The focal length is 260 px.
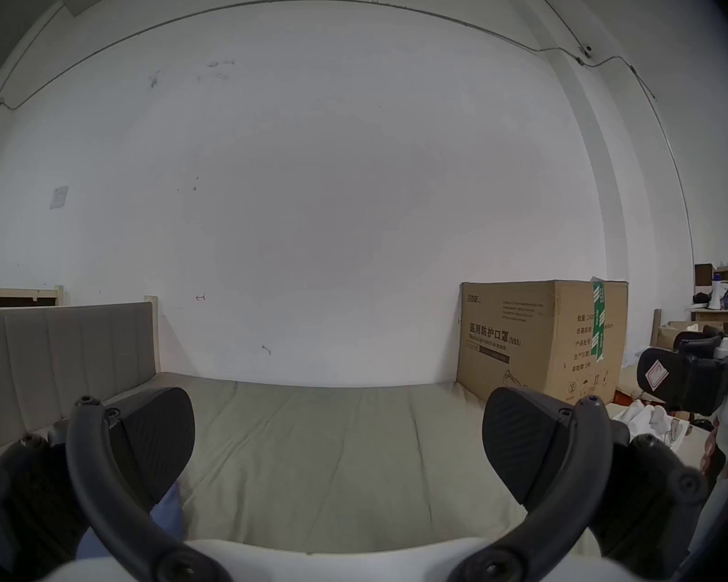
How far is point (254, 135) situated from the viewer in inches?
42.13

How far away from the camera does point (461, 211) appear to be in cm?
122.8

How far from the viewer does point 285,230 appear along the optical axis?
1107mm

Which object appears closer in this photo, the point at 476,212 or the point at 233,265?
the point at 233,265

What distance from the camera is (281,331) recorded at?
3.647ft

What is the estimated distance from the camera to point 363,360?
1.167 meters

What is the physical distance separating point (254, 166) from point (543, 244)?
165.4 cm

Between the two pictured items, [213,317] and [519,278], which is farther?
[519,278]

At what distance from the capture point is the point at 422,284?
1.206 metres

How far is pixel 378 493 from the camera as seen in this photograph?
0.468m

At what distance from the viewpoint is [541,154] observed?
1.301 metres

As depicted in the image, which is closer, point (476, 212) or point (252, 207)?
point (252, 207)

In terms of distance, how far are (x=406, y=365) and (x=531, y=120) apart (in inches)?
70.04

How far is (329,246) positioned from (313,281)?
17.5 centimetres

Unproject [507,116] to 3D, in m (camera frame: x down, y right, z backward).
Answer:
(-1.091, 0.968, -1.266)

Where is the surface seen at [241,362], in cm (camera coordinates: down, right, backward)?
(34.4, -55.9, -108.3)

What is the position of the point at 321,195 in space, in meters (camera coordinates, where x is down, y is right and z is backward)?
(-0.441, -0.194, -1.128)

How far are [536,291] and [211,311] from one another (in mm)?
1305

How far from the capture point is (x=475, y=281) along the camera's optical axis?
49.04 inches

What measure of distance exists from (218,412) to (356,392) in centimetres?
57.8

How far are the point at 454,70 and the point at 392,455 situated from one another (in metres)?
2.028
